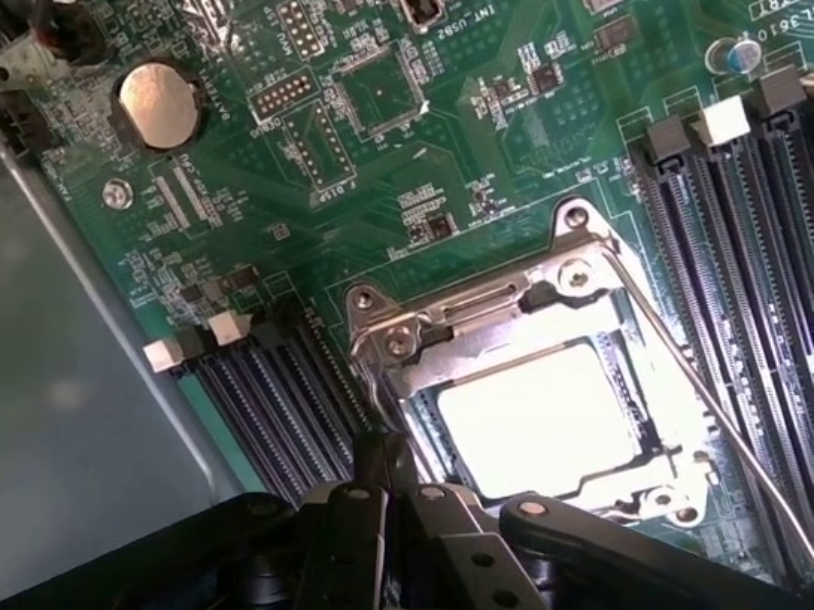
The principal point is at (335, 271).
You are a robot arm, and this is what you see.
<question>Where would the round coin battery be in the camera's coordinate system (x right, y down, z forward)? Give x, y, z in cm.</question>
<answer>[-4.3, -3.9, 13.9]</answer>
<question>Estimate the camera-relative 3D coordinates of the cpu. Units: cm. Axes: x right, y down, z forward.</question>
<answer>[5.3, 3.9, 15.1]</answer>
